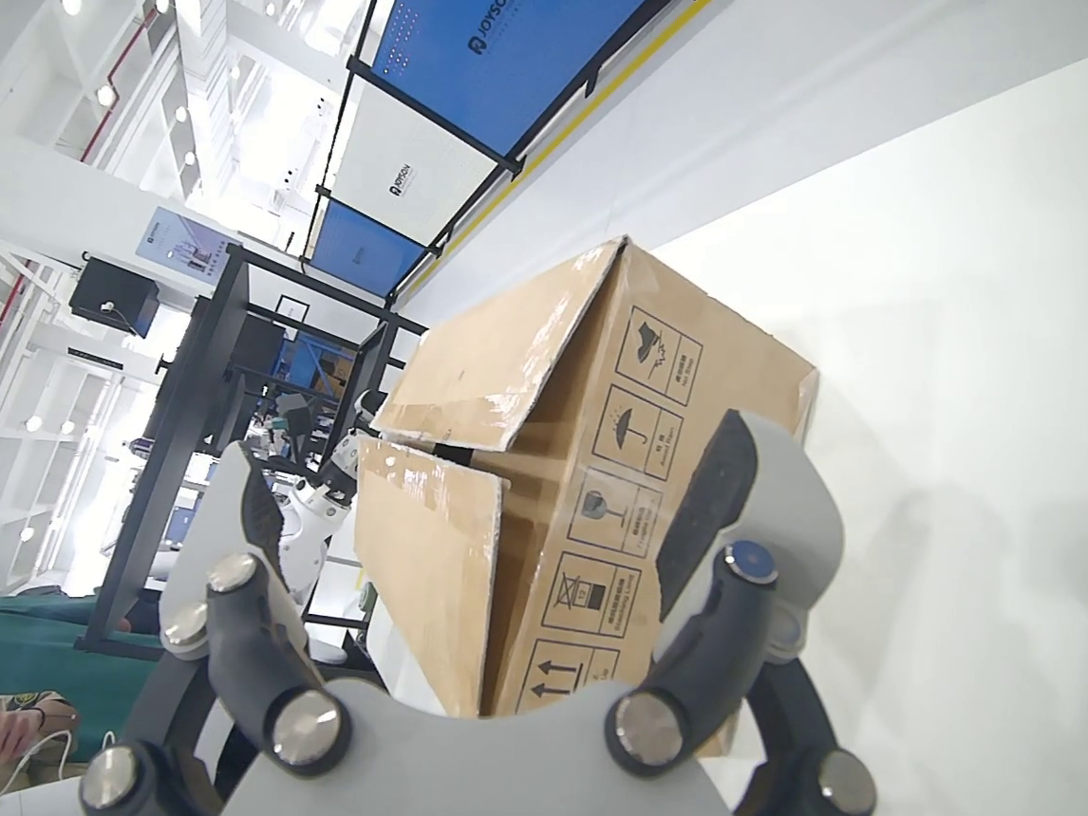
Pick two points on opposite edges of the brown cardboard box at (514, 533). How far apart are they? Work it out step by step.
Physical size ≈ 24.4 cm
Edges: (424, 672), (683, 278)
Size in pixels = √((683 − 424)² + (672 − 278)²) = 472 px
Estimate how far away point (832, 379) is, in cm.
27.7
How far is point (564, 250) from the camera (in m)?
2.13
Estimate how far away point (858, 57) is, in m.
1.07
